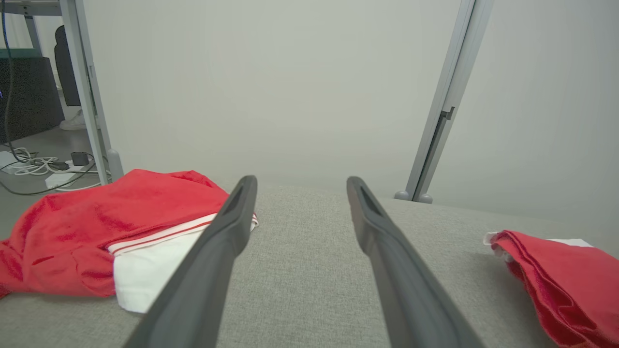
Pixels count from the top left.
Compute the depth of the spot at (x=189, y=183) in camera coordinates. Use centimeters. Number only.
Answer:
32.4
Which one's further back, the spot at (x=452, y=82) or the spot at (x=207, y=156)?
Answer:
spot at (x=207, y=156)
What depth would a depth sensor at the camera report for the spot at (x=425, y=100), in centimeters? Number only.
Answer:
62.0
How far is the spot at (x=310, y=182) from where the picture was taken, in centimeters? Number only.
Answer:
75.0
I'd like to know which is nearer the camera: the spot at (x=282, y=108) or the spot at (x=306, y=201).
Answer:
spot at (x=306, y=201)
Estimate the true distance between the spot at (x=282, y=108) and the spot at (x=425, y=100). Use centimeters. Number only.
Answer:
38.4
